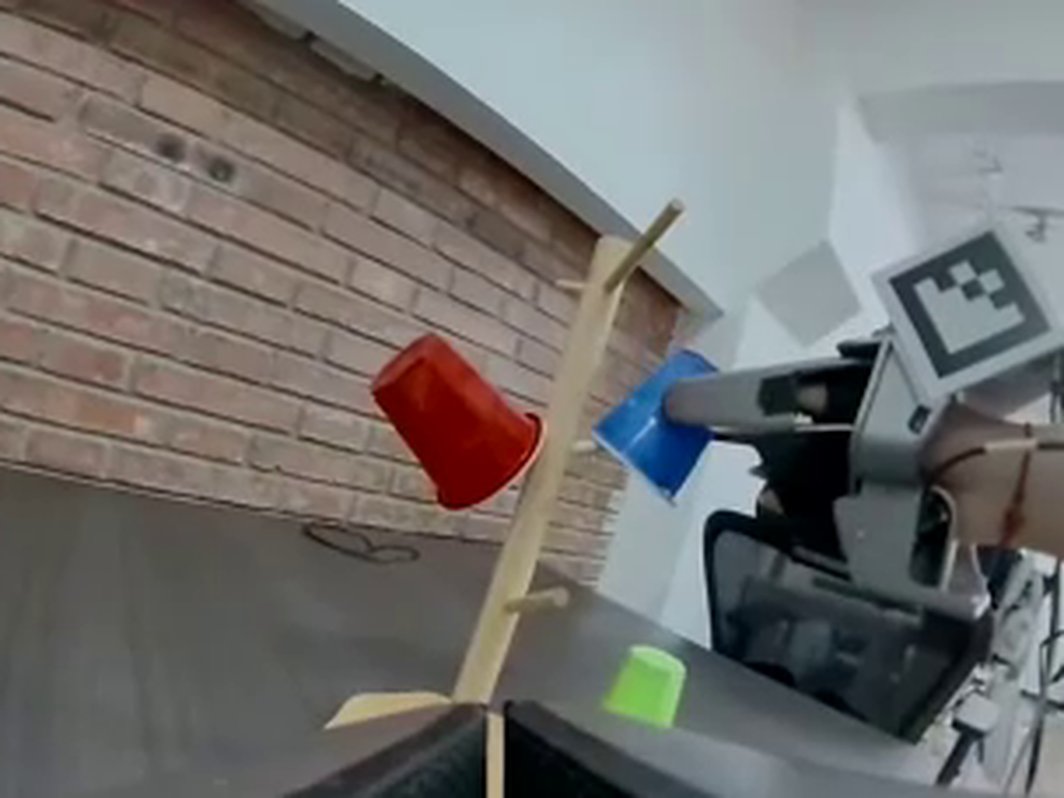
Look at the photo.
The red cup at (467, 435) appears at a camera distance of 25.9 centimeters.
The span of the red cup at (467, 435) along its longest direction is 8.4 centimeters.
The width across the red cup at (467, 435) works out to 5.1 centimeters.
